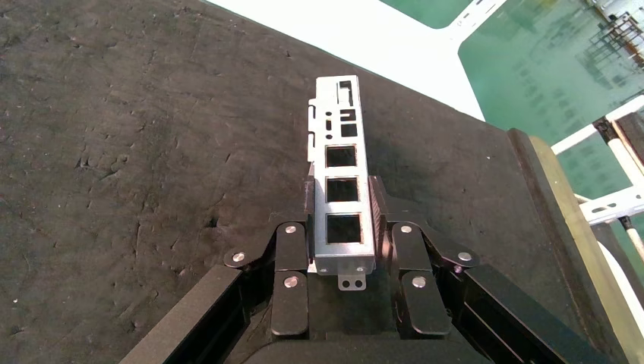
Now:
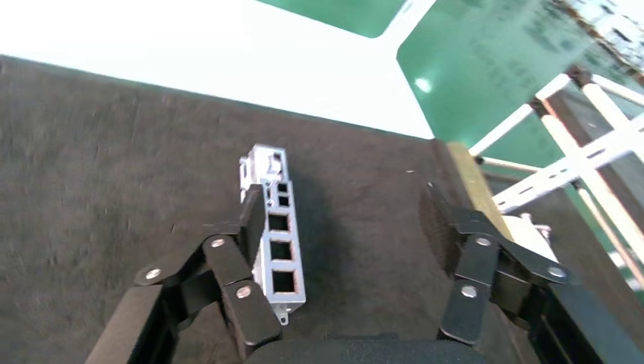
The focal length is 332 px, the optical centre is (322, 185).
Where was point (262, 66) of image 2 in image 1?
[323, 33]
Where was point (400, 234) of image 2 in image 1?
[480, 222]
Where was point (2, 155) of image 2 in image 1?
[45, 34]
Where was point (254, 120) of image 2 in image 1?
[326, 65]
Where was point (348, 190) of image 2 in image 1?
[424, 162]
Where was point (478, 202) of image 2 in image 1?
[564, 205]
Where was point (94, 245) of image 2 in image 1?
[135, 156]
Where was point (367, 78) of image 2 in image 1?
[428, 68]
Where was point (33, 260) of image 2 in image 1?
[60, 157]
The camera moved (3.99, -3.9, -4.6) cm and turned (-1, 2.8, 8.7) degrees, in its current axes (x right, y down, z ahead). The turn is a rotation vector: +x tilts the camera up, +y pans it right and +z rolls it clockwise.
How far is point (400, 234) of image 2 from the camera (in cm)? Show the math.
In image 1: (480, 222)
Lens distortion: small
With the camera's turn undone = (480, 222) rotated by (1, -2.8, -8.7) degrees = (464, 193)
Disparity in x = 464 - 400 = 64 px
Pixels from centre = 464 - 322 = 142 px
Depth = (focal length * move right - pixels from centre * move ahead) / disparity = (332 * 3.99 - 142 * (-4.6)) / 64 = (1324.68 - (-653.2)) / 64 = 1977.88 / 64 = 30.9 cm
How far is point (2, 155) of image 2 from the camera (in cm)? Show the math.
In image 1: (45, 34)
Lens distortion: small
With the camera's turn undone = (45, 34) rotated by (1, -2.8, -8.7) degrees = (-7, 67)
Disparity in y = 67 - 155 = -88 px
Pixels from centre = 67 - 185 = -118 px
Depth = (focal length * move down - pixels from centre * move ahead) / disparity = (332 * (-3.9) - (-118) * (-4.6)) / (-88) = (-1294.8 - 542.8) / (-88) = -1837.6 / (-88) = 20.9 cm
